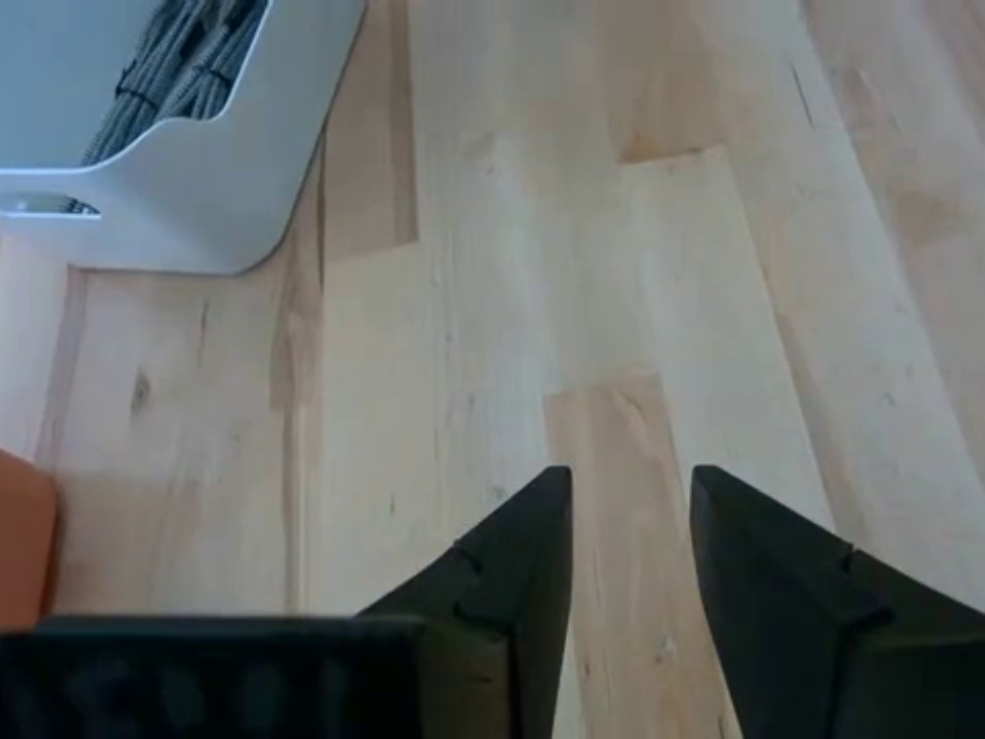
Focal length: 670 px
fingertips to the white bin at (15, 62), full move in tool frame pls
A rough figure will do. left 0.26 meters; up 0.09 meters; forward 0.23 meters
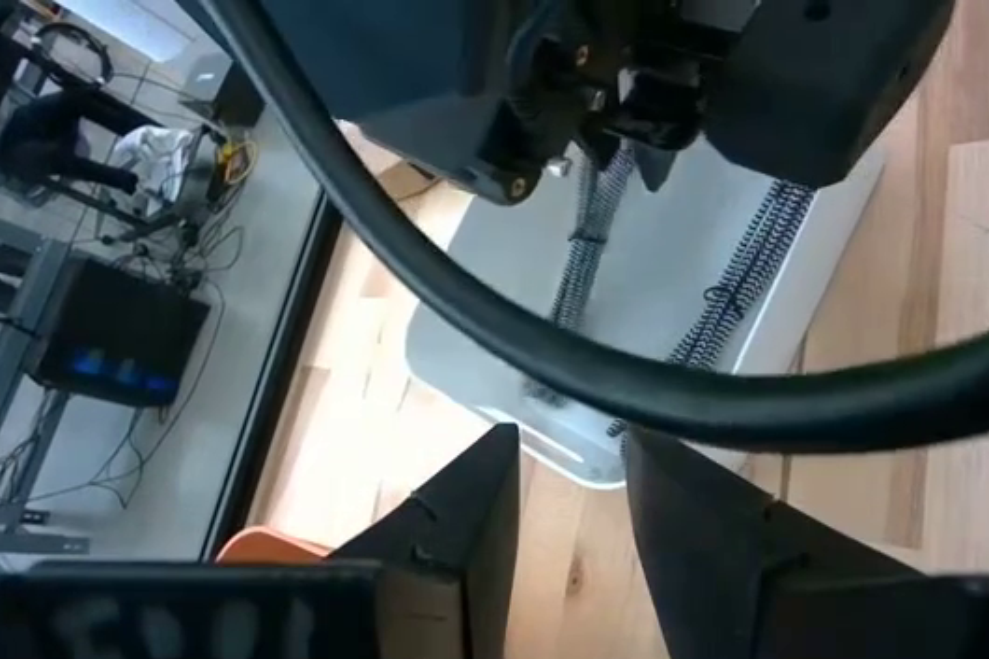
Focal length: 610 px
fingertips to the white tray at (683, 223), full move in tool frame pls
A rough figure will do. right 0.07 meters; up 0.01 meters; forward 0.19 meters
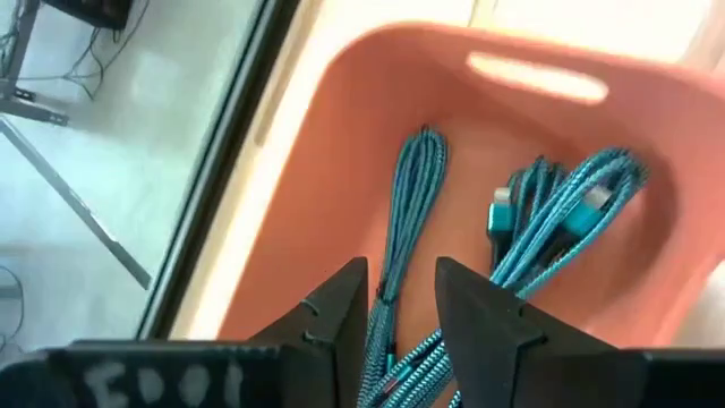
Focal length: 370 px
fingertips to the orange bin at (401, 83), full move in tool frame pls
A rough figure will do. right 0.01 meters; up 0.05 meters; forward 0.08 meters
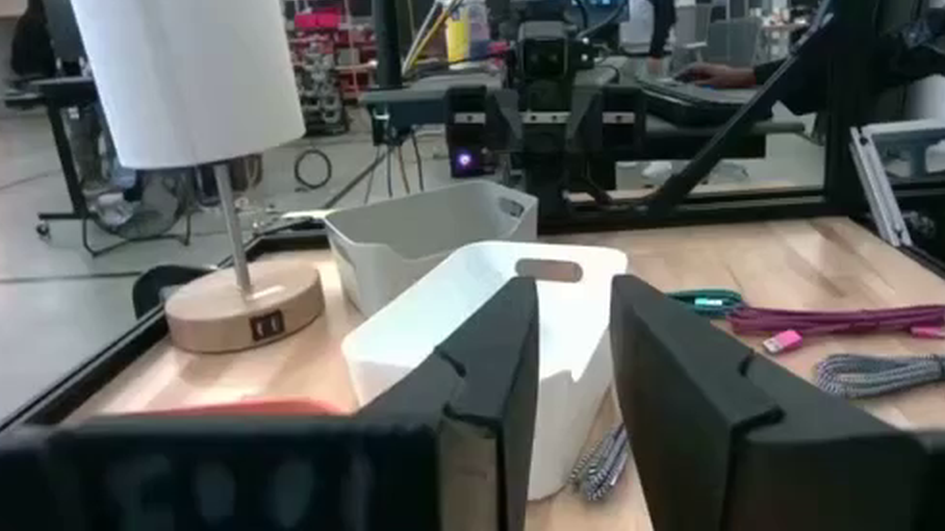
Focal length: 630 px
fingertips to the white bin at (387, 347), full move in tool frame pls
A rough figure will do. left 0.09 meters; down 0.16 meters; forward 0.22 meters
